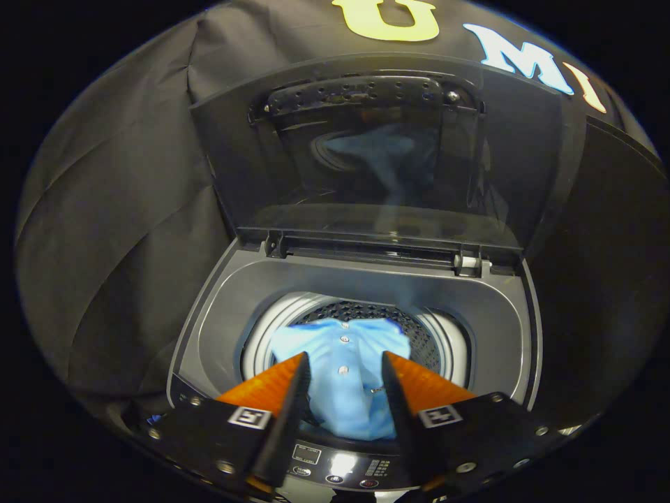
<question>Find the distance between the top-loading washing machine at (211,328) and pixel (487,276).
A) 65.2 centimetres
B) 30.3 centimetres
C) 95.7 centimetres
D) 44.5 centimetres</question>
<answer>B) 30.3 centimetres</answer>
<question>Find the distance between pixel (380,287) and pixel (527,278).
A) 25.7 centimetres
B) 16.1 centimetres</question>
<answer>B) 16.1 centimetres</answer>
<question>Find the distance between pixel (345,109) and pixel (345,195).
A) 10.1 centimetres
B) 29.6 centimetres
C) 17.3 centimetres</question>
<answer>A) 10.1 centimetres</answer>
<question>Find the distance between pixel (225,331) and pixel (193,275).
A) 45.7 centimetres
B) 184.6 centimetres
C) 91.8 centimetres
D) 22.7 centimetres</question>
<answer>A) 45.7 centimetres</answer>
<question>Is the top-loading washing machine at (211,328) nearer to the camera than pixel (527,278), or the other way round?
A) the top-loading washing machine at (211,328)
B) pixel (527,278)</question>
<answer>B) pixel (527,278)</answer>
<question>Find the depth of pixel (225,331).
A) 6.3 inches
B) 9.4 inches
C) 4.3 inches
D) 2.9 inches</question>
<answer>B) 9.4 inches</answer>
